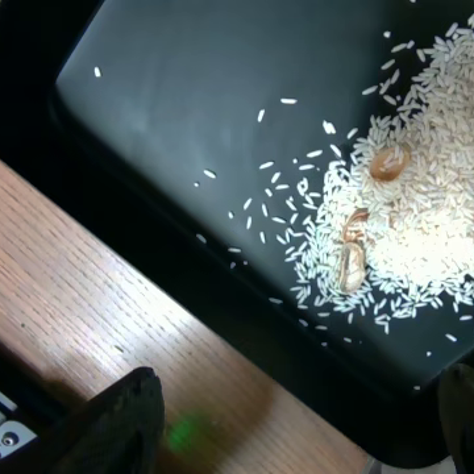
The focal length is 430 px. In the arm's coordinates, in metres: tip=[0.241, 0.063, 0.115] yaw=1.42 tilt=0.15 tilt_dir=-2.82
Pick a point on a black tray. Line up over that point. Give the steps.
Black tray: pixel (113, 137)
Going straight down, the gripper lands at: (312, 226)
Gap right in the image ≈ -0.097 m
Gap up in the image ≈ 0.042 m
Image right, in the arm's axes = (cos(yaw), sin(yaw)) = (cos(1.42), sin(1.42)) = (0.150, 0.989)
Image up, in the arm's axes = (-sin(yaw), cos(yaw)) = (-0.989, 0.150)
Move = gap right * image right + gap up * image up = -0.097 * (0.150, 0.989) + 0.042 * (-0.989, 0.150) = (-0.056, -0.090) m
New position = tip + move = (0.241, 0.063) + (-0.056, -0.090) = (0.185, -0.027) m
Distance to move = sqrt((-0.056)^2 + (-0.090)^2) = 0.106 m
Lined up to begin with (within 0.02 m)? 0.106 >= 0.02, so no
